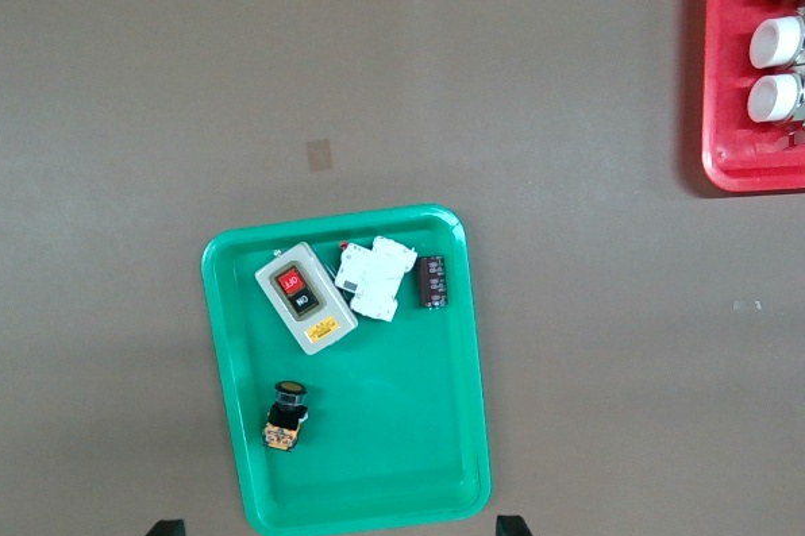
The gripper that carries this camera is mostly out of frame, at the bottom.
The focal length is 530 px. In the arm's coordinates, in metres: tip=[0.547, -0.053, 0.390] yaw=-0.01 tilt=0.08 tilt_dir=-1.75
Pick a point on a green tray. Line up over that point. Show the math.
Green tray: pixel (392, 452)
Going straight down, the gripper lands at: (372, 326)
Gap right in the picture ≈ 0.019 m
Gap up in the picture ≈ -0.142 m
Picture right, in the arm's axes = (cos(yaw), sin(yaw)) = (cos(-0.01), sin(-0.01)) = (1.000, -0.010)
Picture up, in the arm's axes = (-sin(yaw), cos(yaw)) = (0.010, 1.000)
Move = gap right × picture right + gap up × picture up = 0.019 × (1.000, -0.010) + (-0.142) × (0.010, 1.000) = (0.018, -0.142) m
Goal = tip + move = (0.547, -0.053) + (0.018, -0.142) = (0.565, -0.195) m
Length of the move = √(0.018² + (-0.142)²) = 0.143 m
Lined up before moving (within 0.02 m)? 0.143 ≥ 0.02, so no
